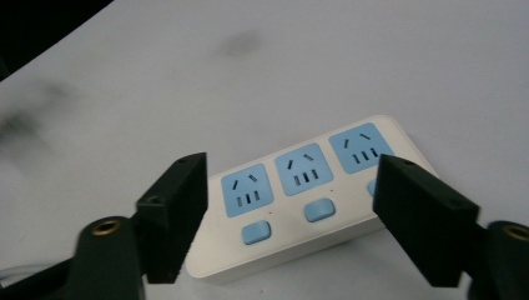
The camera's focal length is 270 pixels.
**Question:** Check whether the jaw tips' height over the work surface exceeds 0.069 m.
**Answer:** yes

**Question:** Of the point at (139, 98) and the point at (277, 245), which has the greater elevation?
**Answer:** point at (277, 245)

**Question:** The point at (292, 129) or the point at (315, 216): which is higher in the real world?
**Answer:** point at (315, 216)

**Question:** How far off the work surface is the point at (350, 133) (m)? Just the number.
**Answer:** 0.028

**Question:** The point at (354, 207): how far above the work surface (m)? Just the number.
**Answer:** 0.028

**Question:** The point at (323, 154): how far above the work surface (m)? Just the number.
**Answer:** 0.029

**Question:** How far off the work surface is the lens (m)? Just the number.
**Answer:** 0.192

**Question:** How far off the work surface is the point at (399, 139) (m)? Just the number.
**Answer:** 0.028

